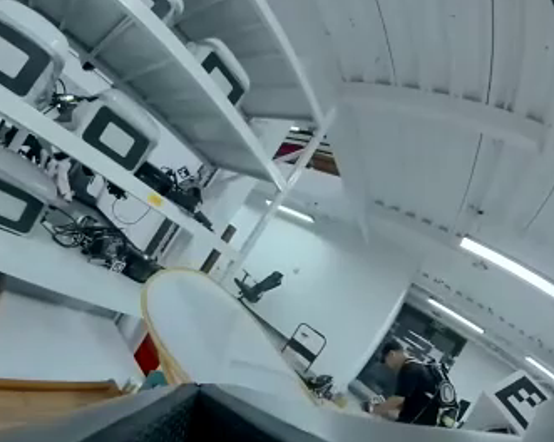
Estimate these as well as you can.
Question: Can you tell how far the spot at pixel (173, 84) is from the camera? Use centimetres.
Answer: ~88.7 centimetres

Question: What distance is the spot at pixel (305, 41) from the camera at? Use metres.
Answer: ~1.858 metres

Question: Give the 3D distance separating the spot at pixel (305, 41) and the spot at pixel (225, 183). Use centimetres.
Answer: ~131.4 centimetres

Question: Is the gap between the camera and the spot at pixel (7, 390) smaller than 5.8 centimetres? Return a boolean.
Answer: false

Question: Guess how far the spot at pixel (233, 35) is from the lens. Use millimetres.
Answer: ~1075 millimetres

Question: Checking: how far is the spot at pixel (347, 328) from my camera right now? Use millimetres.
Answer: ~4188 millimetres

